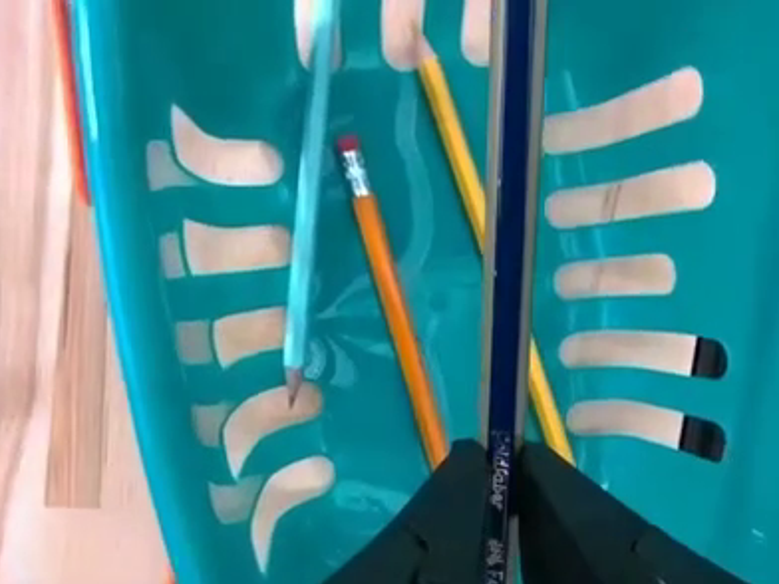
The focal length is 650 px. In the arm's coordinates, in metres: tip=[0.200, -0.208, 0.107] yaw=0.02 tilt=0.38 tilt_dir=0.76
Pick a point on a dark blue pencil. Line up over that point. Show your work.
Dark blue pencil: pixel (505, 279)
Spot straight below the gripper: (385, 385)
Gap right in the picture ≈ -0.005 m (measured in the arm's xy plane; from this camera angle, the point appears right of the landing spot)
Gap up in the picture ≈ 0.032 m
Picture right, in the arm's axes = (cos(yaw), sin(yaw)) = (cos(0.02), sin(0.02)) = (1.000, 0.020)
Picture up, in the arm's axes = (-sin(yaw), cos(yaw)) = (-0.020, 1.000)
Move = gap right × picture right + gap up × picture up = -0.005 × (1.000, 0.020) + 0.032 × (-0.020, 1.000) = (-0.006, 0.032) m
New position = tip + move = (0.200, -0.208) + (-0.006, 0.032) = (0.194, -0.176) m
Length of the move = √((-0.006)² + 0.032²) = 0.033 m
Lined up before moving (within 0.02 m)? 0.033 ≥ 0.02, so no
